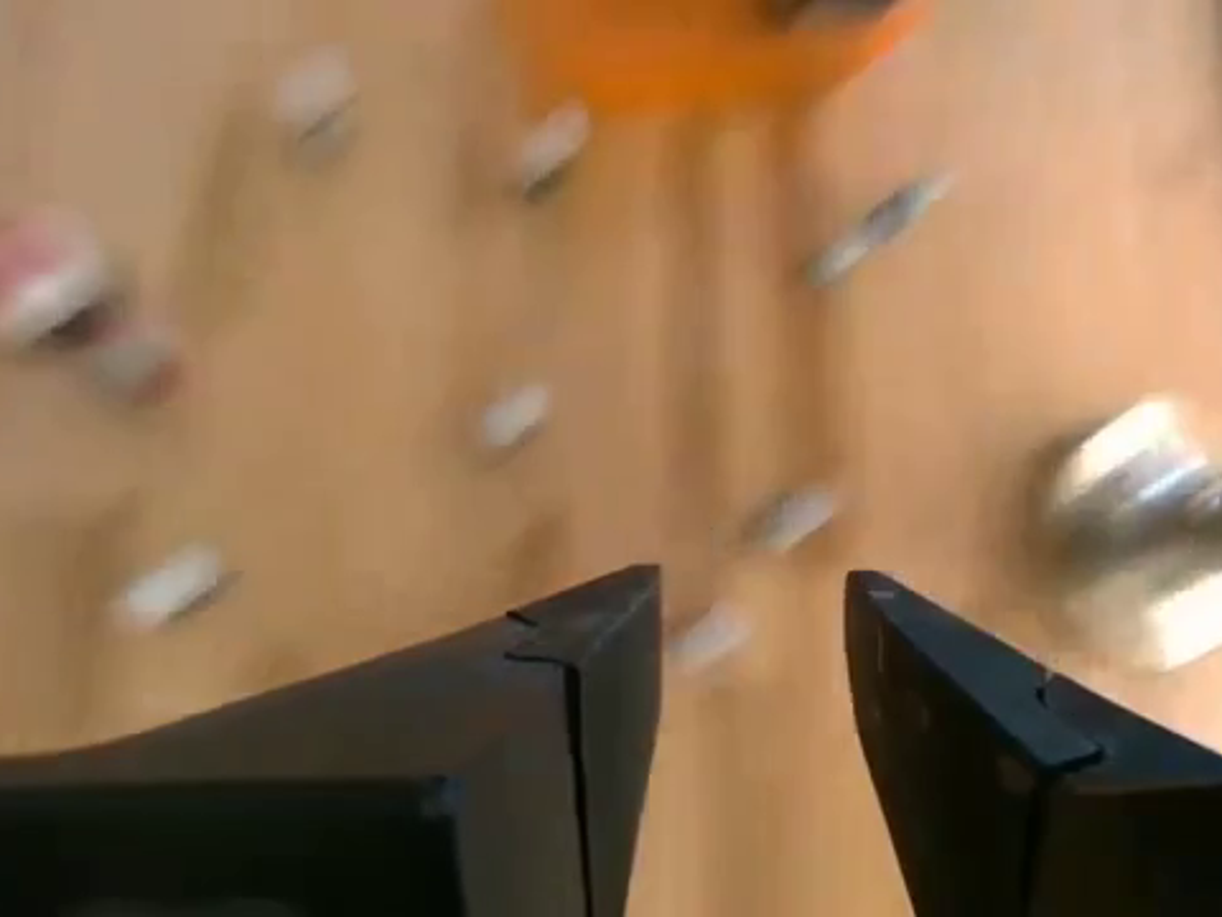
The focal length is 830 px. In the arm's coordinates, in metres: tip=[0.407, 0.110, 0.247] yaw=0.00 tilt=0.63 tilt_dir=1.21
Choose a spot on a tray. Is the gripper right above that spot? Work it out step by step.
Tray: pixel (696, 47)
Going straight down, the gripper lands at: (564, 635)
Offset right in the image ≈ 0.046 m
Offset up in the image ≈ 0.263 m
Image right, in the arm's axes = (cos(yaw), sin(yaw)) = (cos(0.00), sin(0.00)) = (1.000, 0.000)
Image up, in the arm's axes = (-sin(yaw), cos(yaw)) = (0.000, 1.000)
Move = offset right * image right + offset up * image up = 0.046 * (1.000, 0.000) + 0.263 * (0.000, 1.000) = (0.046, 0.263) m
New position = tip + move = (0.407, 0.110) + (0.046, 0.263) = (0.453, 0.373) m
Length of the move = sqrt(0.046^2 + 0.263^2) = 0.267 m
Lined up (within 0.02 m)? 0.267 >= 0.02, so no
